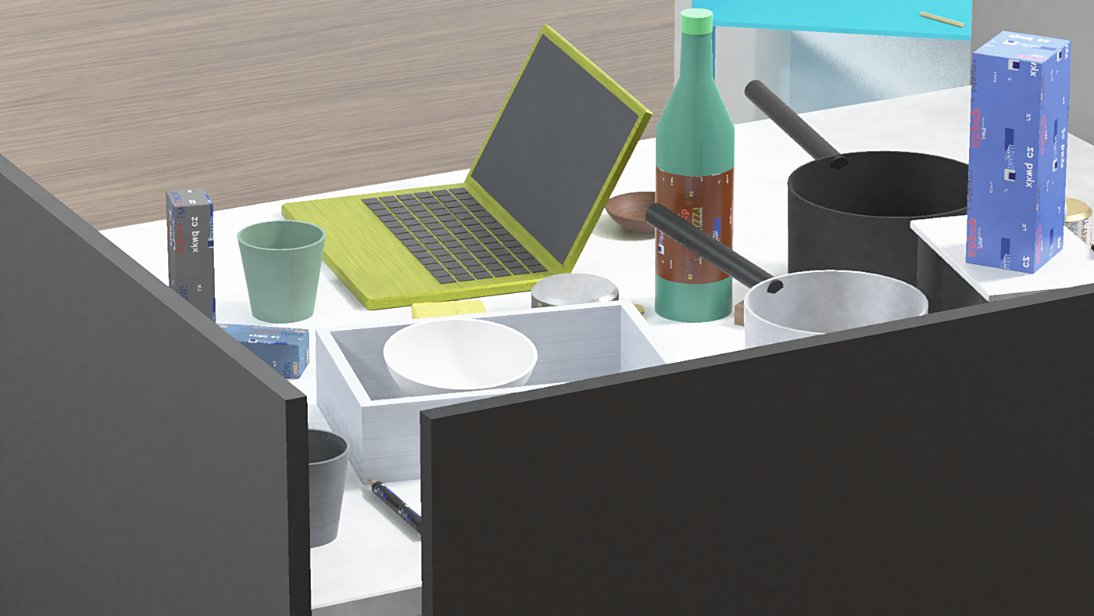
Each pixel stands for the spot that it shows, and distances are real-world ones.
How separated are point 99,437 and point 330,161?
3.372m

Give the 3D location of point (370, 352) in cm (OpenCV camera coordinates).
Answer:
(-16.3, 4.1, 444.2)

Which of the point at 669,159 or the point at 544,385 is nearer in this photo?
the point at 544,385

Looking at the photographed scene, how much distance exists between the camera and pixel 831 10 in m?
6.490

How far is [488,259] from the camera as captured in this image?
15.700 ft

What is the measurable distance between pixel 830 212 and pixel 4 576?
0.871 metres

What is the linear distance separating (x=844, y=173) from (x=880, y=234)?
0.187 metres

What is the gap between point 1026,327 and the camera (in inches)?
155.88

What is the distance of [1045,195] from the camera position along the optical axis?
4.362 m

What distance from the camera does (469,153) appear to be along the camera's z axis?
7742mm

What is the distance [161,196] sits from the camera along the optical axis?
7.547 metres

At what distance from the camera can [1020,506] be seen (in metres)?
4.016

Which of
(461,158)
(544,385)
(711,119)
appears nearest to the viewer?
(544,385)

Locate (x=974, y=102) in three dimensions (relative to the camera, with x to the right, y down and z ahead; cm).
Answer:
(38.5, -18.5, 433.8)

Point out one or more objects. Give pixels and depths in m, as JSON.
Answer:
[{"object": "bottle", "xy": [695, 181], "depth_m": 4.604}, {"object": "laptop", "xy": [500, 200], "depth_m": 4.916}]

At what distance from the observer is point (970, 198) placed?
14.342 ft

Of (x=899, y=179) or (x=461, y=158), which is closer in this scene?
(x=899, y=179)

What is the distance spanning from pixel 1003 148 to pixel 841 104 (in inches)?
95.01
